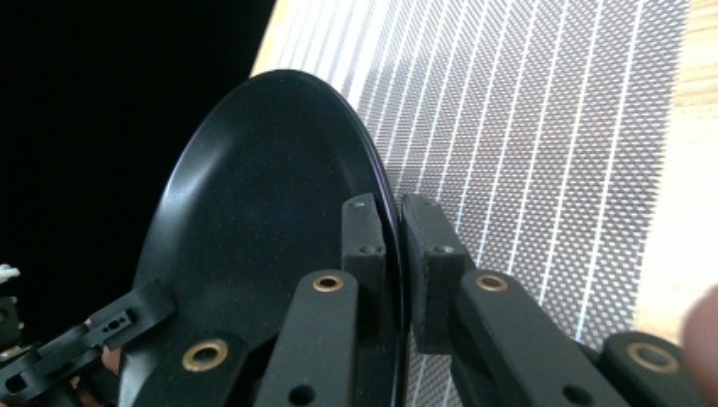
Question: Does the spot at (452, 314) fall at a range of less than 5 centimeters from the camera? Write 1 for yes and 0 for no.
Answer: 0

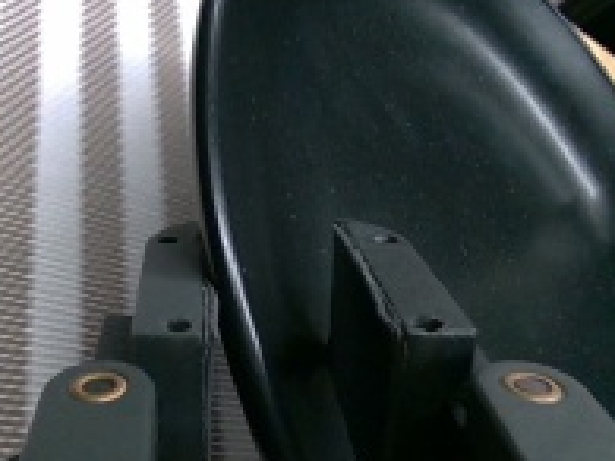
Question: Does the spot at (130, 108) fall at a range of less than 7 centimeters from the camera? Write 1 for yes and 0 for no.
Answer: 0

